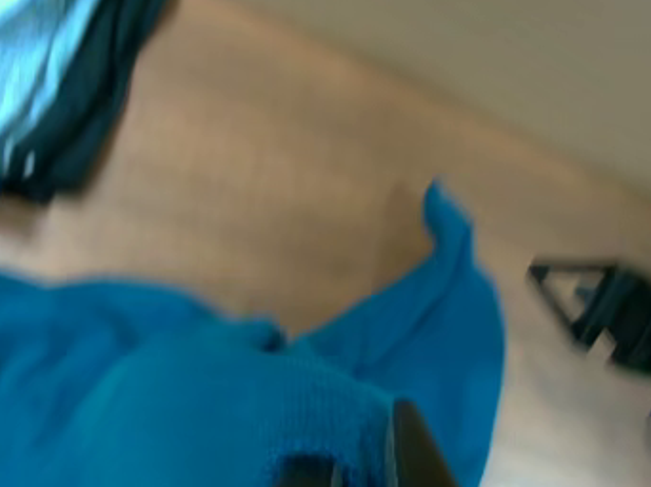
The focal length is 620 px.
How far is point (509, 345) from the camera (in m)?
0.583
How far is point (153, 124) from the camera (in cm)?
51.8
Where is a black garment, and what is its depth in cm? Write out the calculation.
Position in the image: (56, 153)
Edges: (70, 64), (126, 96)
Apparent span = √((126 - 70)² + (96 - 64)²) = 64 px
True span ≈ 4.9 cm
Distance from the camera = focal length · true span / apparent span = 620 · 4.9 / 64 = 47.5 cm
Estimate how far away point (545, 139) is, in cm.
69.7
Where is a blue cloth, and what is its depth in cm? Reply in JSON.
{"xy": [56, 468], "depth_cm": 38.6}
